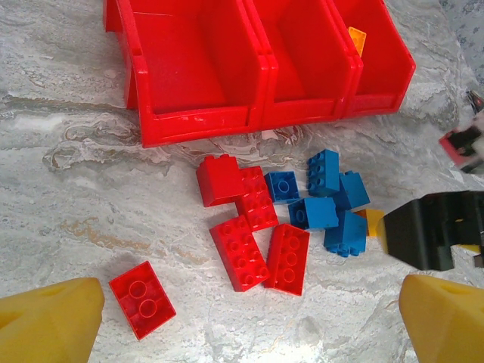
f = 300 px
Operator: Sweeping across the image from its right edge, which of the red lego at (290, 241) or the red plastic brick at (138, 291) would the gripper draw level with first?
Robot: The red lego.
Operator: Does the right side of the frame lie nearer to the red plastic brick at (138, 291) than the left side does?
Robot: No.
